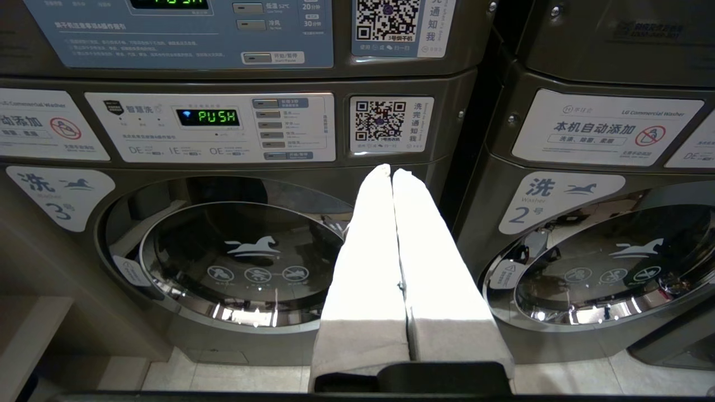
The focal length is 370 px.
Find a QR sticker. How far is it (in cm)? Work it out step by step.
Location: (386, 17)
Opposite edges: (355, 20), (418, 20)
Size in the image = 418 - 355 = 63 px
Real size ≈ 6.3 cm
Depth = focal length · real size / size in the image = 370 · 6.3 / 63 = 37.0 cm
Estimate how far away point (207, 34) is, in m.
0.363
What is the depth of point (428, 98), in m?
0.440
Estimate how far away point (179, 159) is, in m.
0.487
